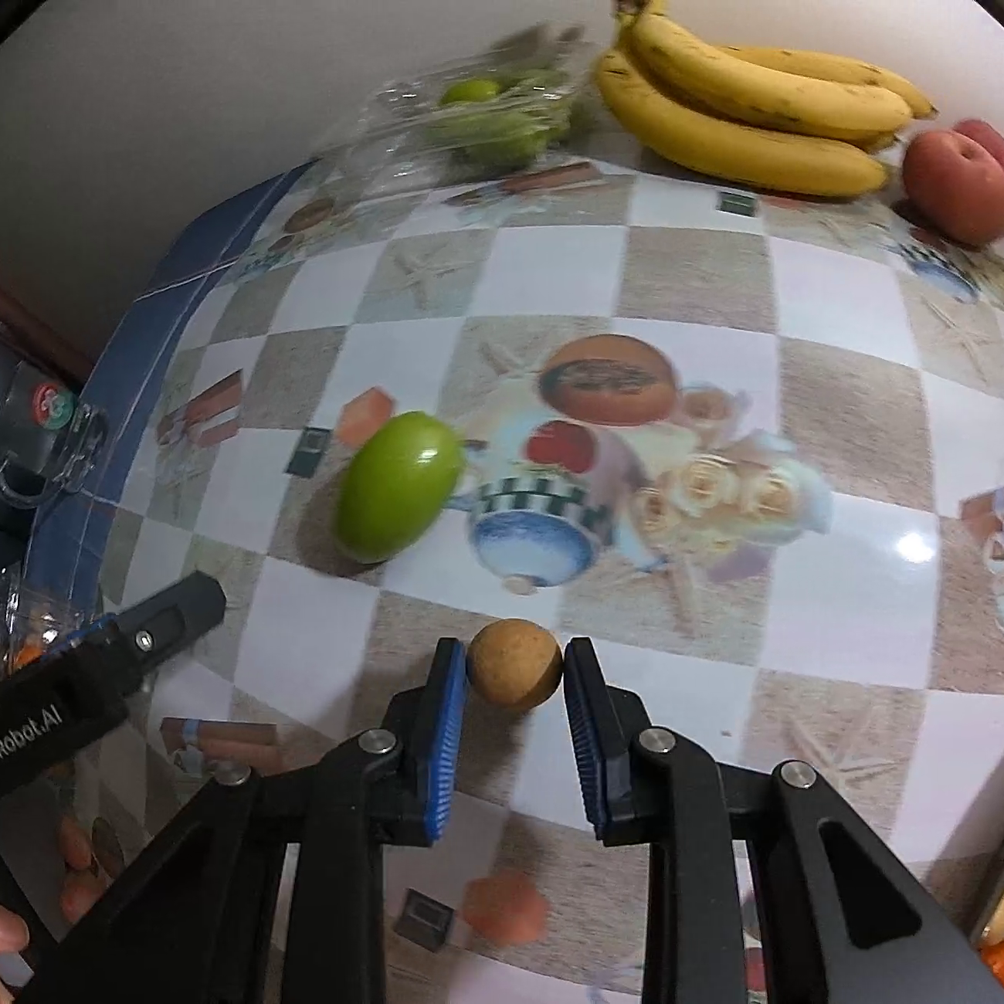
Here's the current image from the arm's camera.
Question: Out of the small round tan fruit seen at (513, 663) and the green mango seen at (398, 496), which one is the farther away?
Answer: The more distant is the green mango.

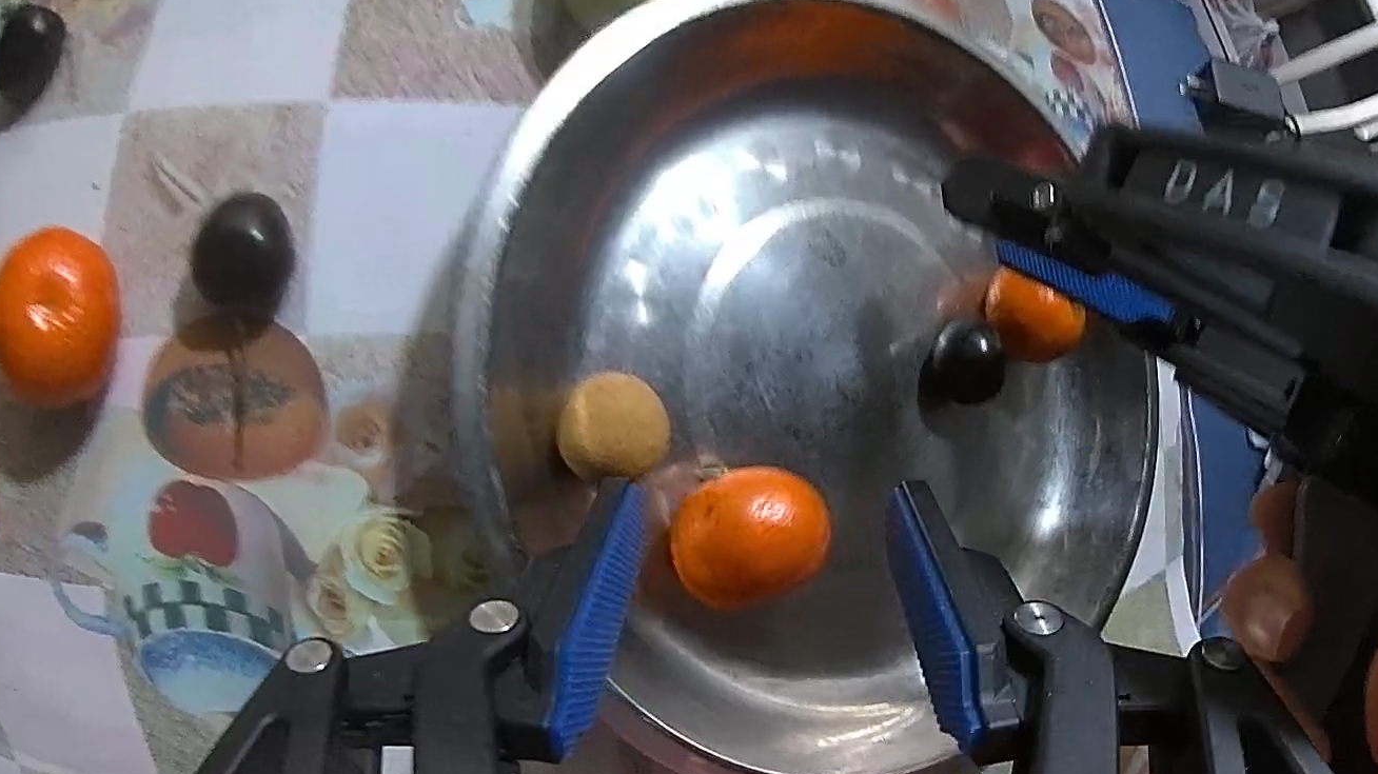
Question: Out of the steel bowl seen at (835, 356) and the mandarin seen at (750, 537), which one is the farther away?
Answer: The more distant is the steel bowl.

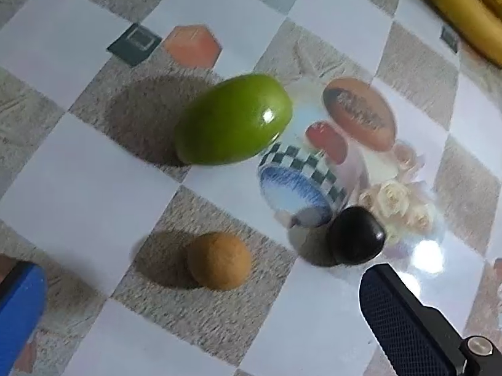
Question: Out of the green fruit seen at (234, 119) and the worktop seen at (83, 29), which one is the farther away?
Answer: The more distant is the worktop.

